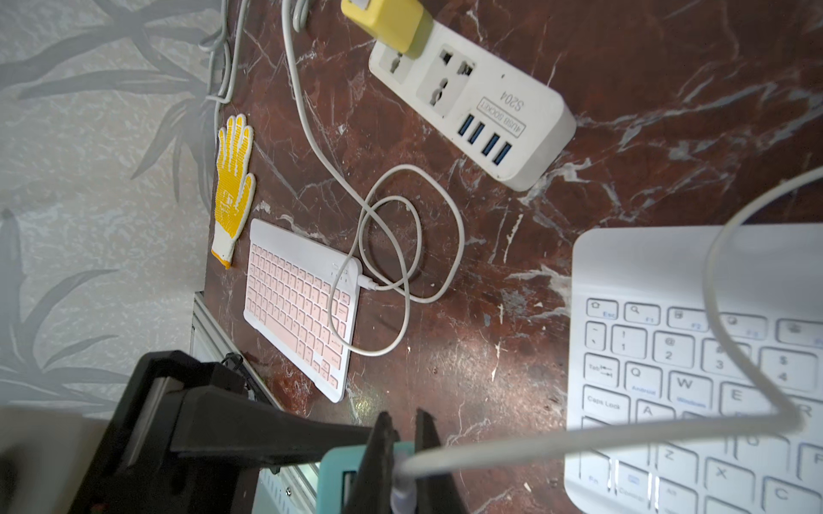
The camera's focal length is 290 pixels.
Along its longest axis, the white power strip at (507, 120) measures 11 centimeters.
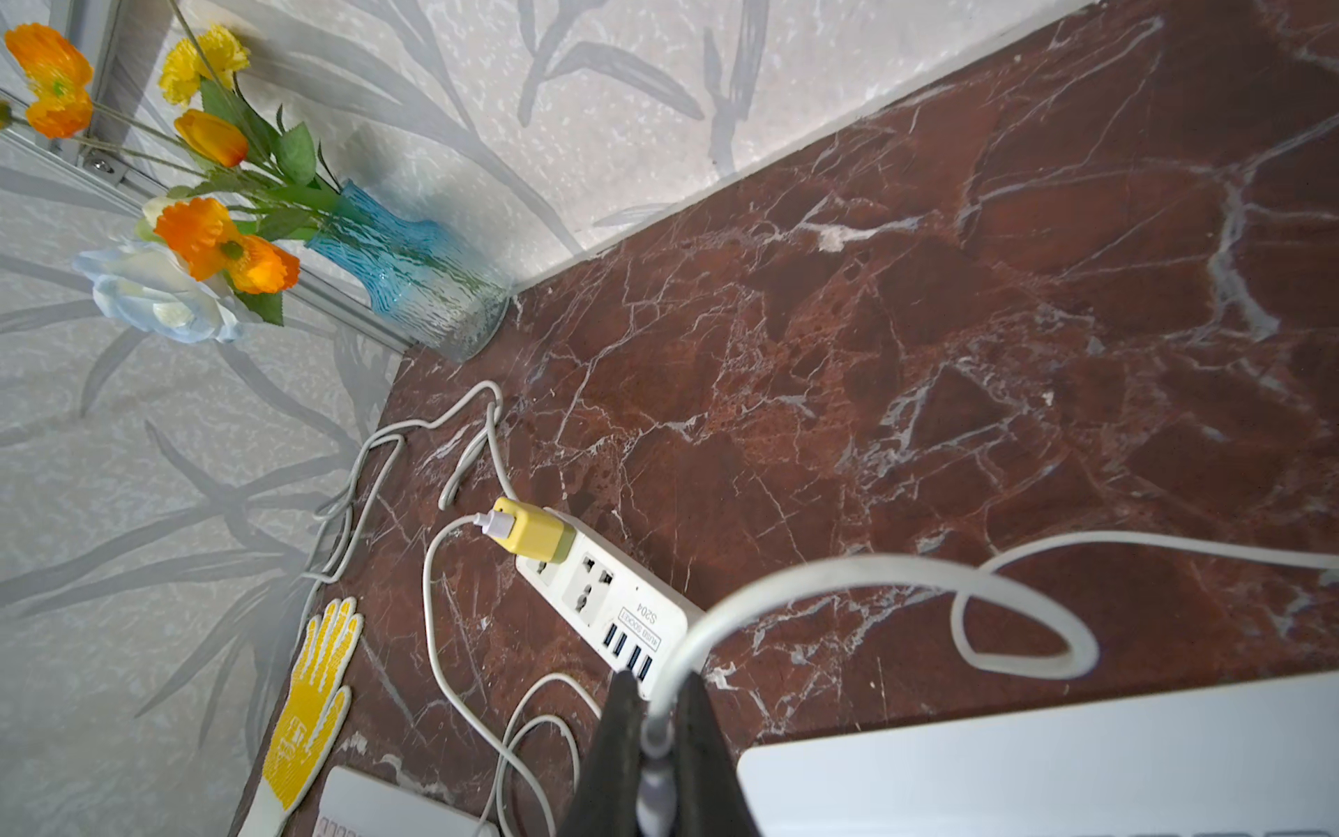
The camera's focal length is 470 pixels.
Along its longest axis, the yellow adapter at (523, 527) measures 7 centimeters.
